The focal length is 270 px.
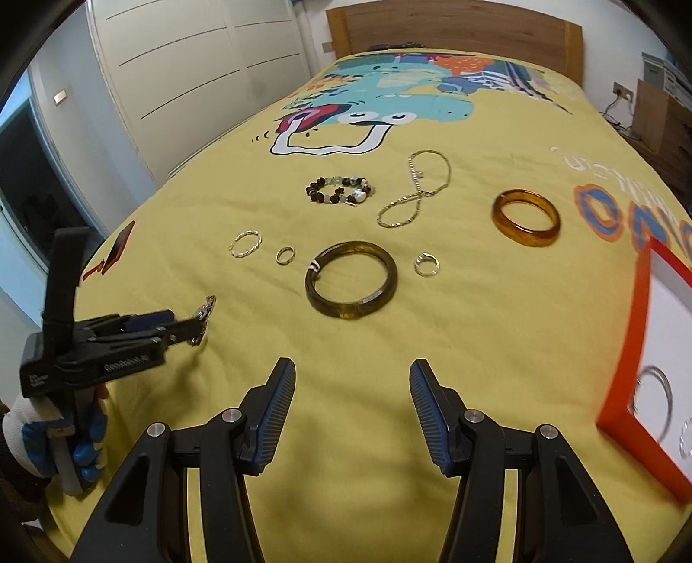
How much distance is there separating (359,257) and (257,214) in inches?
6.30

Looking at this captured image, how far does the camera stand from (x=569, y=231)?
19.8cm

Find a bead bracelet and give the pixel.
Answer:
(340,191)

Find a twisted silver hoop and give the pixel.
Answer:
[245, 244]

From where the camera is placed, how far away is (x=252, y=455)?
0.204 ft

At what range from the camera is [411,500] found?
11.7cm

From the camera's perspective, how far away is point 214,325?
22.5 cm

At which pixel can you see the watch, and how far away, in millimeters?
[203, 316], 234 millimeters

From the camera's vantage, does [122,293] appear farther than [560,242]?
Yes

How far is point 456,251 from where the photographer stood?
21.1cm

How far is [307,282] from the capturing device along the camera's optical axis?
220 millimetres

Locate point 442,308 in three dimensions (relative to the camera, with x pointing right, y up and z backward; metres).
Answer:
(0.065, -0.009, -0.186)

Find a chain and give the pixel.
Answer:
(420,194)

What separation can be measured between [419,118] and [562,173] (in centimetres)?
27.5

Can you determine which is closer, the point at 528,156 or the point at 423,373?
the point at 423,373

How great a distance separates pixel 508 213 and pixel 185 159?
4.134 feet

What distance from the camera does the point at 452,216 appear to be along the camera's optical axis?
236 millimetres

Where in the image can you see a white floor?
(649, 347)

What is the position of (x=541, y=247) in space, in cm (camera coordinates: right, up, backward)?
(17.1, 4.4, -19.5)

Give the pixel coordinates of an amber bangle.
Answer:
(526, 218)

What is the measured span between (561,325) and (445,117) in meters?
0.444

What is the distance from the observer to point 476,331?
16.9 cm
